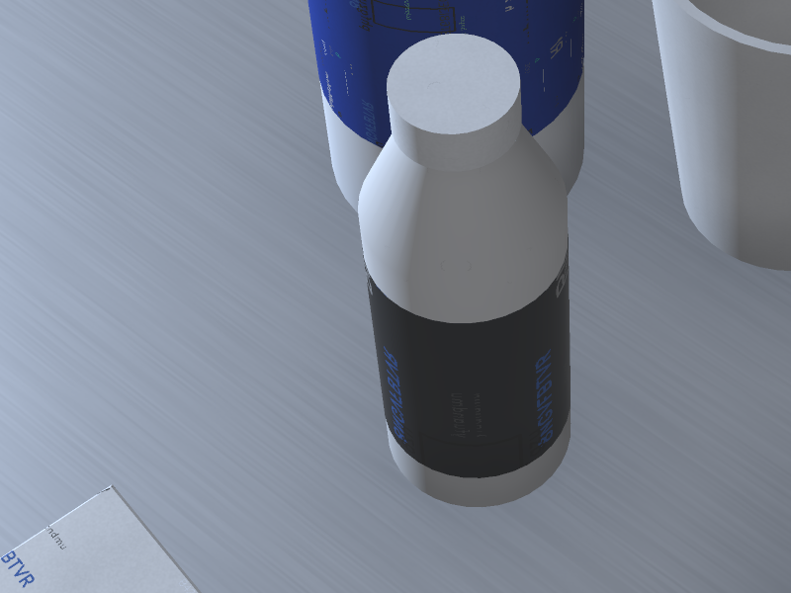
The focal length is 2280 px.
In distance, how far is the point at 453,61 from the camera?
515 millimetres

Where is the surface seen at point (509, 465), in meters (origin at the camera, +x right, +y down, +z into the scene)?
(0.030, 0.044, 0.596)

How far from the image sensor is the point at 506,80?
0.510 m

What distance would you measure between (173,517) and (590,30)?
209mm

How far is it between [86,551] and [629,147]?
9.04 inches

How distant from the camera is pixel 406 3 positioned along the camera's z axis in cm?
58.2

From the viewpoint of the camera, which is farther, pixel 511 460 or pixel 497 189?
pixel 511 460

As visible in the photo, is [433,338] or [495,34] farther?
[495,34]

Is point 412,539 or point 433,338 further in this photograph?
point 412,539

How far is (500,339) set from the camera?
55.0cm

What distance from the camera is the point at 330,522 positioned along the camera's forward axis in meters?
0.611

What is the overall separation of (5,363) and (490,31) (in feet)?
0.564

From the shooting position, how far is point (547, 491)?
612 mm

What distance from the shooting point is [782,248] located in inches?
25.16

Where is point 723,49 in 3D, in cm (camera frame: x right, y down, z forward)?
(8.2, -6.2, 56.9)

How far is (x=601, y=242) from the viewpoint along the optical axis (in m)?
0.660

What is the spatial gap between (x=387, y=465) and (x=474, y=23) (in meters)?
0.123
